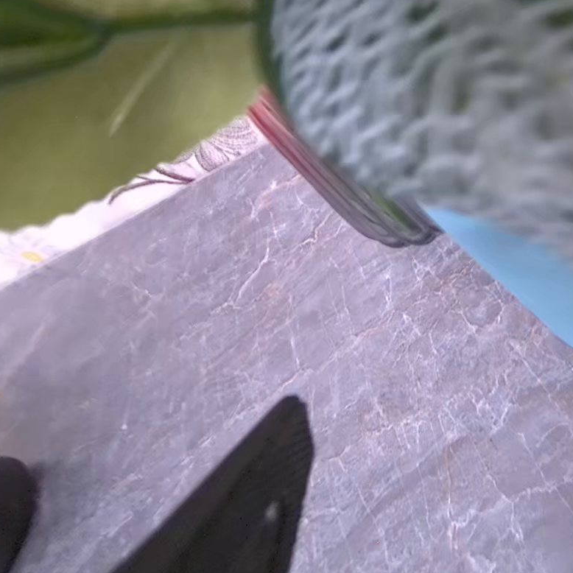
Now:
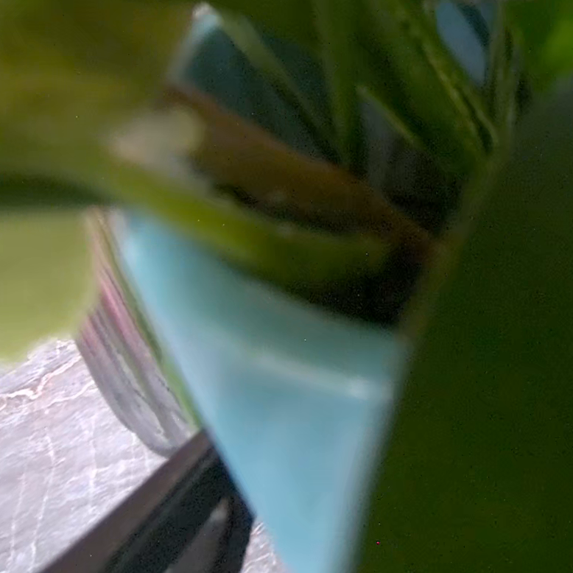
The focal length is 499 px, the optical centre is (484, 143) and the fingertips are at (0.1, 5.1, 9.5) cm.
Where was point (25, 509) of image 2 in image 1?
[334, 294]
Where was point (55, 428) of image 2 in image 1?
[332, 253]
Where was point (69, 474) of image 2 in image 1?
[349, 273]
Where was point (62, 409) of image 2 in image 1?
[332, 243]
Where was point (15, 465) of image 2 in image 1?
[321, 275]
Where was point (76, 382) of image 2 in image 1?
[333, 227]
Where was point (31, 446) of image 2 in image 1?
[324, 265]
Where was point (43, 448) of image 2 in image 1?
[331, 264]
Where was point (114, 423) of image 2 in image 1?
[361, 241]
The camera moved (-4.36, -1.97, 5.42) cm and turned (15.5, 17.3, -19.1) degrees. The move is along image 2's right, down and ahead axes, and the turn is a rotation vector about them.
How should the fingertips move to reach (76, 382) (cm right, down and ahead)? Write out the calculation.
Same point in image 1: (333, 227)
Lens distortion: small, but non-square pixels can throw off triangulation
Depth by eye ≈ 25.3 cm
Right of the camera ≈ -20.8 cm
Down from the camera ≈ 11.3 cm
Offset = (right, down, depth) - fingertips = (-20.8, 11.3, 25.3) - (0.1, 5.1, 9.5) = (-20.9, 6.2, 15.8) cm
Is that point where the fingertips would close? no
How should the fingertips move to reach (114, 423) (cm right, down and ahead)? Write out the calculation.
Same point in image 1: (361, 241)
Lens distortion: small, but non-square pixels can throw off triangulation
Depth by eye ≈ 23.8 cm
Right of the camera ≈ -17.7 cm
Down from the camera ≈ 12.5 cm
Offset = (right, down, depth) - fingertips = (-17.7, 12.5, 23.8) - (0.1, 5.1, 9.5) = (-17.8, 7.4, 14.3) cm
Is that point where the fingertips would close? no
